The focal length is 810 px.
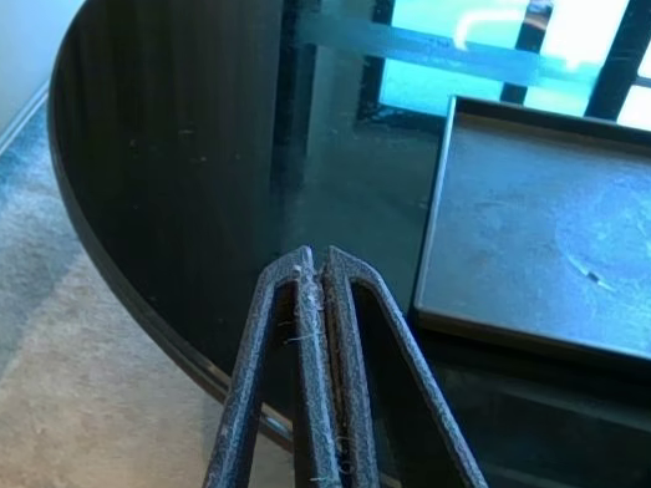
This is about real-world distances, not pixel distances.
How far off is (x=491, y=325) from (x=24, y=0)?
850 mm

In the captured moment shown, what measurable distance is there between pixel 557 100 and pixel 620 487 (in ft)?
1.26

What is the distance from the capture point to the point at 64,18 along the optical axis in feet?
3.95

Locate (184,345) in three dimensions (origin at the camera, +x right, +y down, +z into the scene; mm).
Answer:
(-83, 60, 468)

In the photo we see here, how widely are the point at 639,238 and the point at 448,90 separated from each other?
0.700ft

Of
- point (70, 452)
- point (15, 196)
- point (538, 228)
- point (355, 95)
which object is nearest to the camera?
point (538, 228)

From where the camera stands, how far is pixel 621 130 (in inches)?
26.27

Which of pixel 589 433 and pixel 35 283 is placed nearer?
pixel 589 433

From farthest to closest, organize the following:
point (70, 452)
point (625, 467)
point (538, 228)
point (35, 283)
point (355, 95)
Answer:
point (35, 283) → point (70, 452) → point (355, 95) → point (538, 228) → point (625, 467)

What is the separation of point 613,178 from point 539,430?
250 mm

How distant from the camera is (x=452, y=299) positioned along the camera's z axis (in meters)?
0.52

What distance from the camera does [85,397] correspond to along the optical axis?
967mm

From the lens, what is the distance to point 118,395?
0.97 metres

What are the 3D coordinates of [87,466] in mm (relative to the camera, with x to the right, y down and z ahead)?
(-275, 257, 898)

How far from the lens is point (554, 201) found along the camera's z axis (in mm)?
606

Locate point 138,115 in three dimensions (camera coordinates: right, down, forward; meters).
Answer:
(-0.147, -0.100, 0.638)

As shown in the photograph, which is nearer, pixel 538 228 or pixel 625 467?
pixel 625 467

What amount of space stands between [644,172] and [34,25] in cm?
83.5

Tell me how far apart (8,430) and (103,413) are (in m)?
0.11

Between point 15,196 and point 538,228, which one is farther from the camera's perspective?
point 15,196

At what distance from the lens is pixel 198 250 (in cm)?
53.1

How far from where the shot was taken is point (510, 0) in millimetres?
857

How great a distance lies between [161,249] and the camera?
20.79 inches
